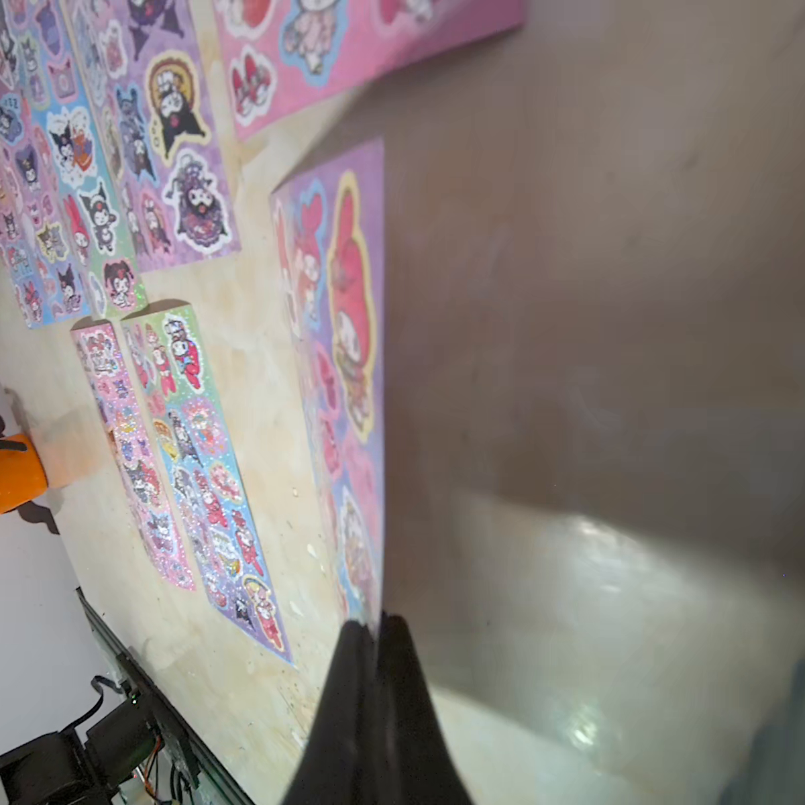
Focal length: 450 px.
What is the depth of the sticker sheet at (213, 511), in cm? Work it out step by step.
Real size ≈ 16.8 cm
Opposite edges: (156, 312), (249, 634)
Size in pixels = sqrt((249 - 156)^2 + (634 - 312)^2) = 335 px
Distance = focal length * real size / size in pixels = 450 * 16.8 / 335 = 22.6 cm
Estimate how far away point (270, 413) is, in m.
0.167
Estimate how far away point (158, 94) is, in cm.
14.9
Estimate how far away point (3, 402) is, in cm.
68.4
